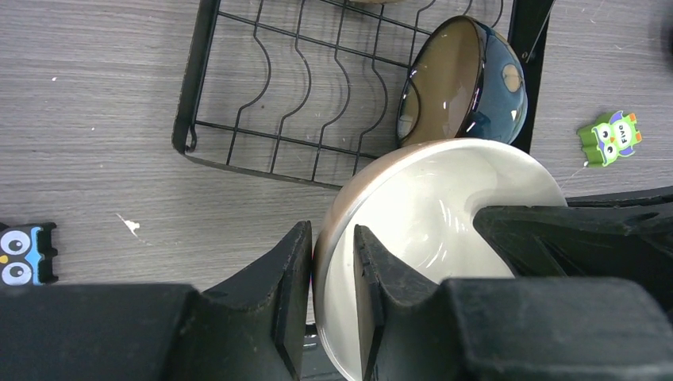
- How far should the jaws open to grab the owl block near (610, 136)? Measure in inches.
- 2.6 in
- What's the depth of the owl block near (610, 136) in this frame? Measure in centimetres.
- 39.0 cm
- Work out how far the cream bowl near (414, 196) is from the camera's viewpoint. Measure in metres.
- 0.178 m
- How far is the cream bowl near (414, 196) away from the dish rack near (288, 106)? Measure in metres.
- 0.177 m
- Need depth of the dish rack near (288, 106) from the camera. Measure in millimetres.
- 311 mm
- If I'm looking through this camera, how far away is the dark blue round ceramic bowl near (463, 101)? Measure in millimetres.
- 223 mm
